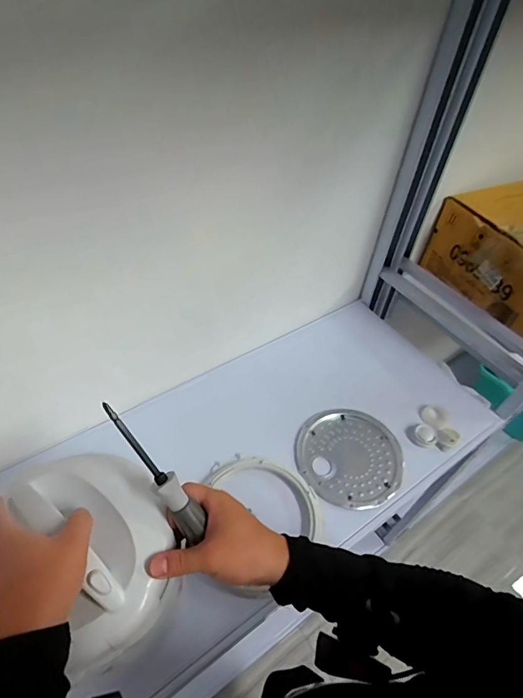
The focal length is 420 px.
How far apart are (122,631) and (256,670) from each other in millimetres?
1143

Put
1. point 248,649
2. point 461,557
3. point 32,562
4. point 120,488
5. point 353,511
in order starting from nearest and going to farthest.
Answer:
point 32,562
point 120,488
point 353,511
point 248,649
point 461,557

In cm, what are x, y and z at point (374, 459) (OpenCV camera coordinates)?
(20.0, 19.6, 73.9)

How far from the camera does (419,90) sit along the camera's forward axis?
0.692 m

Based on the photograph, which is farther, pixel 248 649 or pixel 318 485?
pixel 248 649

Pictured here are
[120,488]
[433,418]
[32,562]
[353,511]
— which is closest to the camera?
[32,562]

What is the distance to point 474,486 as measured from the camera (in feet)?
5.982

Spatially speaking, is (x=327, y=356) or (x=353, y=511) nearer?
(x=353, y=511)

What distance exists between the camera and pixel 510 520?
1.768 metres

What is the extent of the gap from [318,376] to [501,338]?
1.340 feet

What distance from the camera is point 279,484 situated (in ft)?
2.251

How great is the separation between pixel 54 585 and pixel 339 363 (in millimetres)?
786

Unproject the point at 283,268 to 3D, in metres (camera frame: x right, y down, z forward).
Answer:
(0.048, -0.178, 0.928)

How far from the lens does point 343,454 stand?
2.450 feet

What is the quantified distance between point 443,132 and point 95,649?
2.895 feet

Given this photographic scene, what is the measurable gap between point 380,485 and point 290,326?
44.6 cm

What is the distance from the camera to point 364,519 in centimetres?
67.0

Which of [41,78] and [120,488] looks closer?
[120,488]

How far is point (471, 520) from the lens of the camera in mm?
1798

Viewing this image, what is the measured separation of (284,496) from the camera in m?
0.681

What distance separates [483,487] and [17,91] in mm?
2042

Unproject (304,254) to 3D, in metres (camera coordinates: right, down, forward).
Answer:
(0.093, -0.204, 0.900)

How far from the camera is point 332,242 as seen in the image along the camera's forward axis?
88.7 centimetres
